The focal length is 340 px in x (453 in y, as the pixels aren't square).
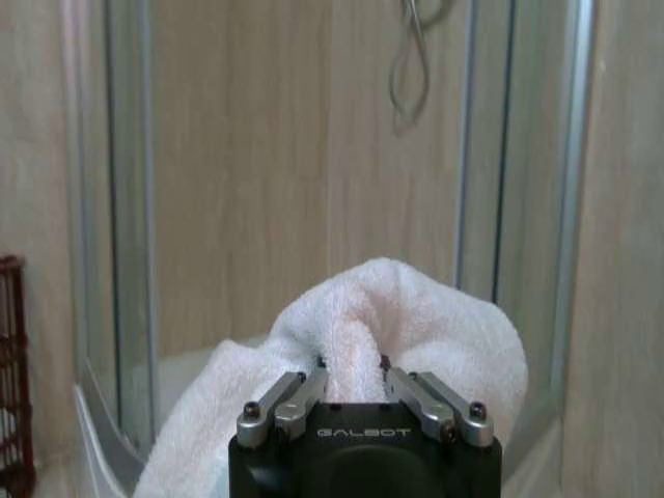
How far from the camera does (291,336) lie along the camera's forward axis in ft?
0.692

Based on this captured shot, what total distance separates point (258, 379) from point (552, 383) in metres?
0.605

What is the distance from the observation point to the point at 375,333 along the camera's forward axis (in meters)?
0.206

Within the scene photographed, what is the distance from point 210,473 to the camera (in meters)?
0.161

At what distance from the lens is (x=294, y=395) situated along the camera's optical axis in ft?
0.482

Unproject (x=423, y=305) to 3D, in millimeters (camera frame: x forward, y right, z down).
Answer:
(224, 58, 27)

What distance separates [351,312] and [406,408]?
61 millimetres

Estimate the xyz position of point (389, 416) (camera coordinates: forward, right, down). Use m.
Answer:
(0.138, 0.022, 0.051)

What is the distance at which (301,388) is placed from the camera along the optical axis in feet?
0.507

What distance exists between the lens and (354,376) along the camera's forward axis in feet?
0.588

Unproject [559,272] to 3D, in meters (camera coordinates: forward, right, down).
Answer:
(0.586, 0.391, 0.026)

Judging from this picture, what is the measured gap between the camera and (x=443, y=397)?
5.70 inches

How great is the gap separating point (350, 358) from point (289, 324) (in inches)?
1.86

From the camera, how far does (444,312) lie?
228mm

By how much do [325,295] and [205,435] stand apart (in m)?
0.086

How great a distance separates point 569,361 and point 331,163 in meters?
0.613

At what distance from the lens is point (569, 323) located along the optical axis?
586 mm
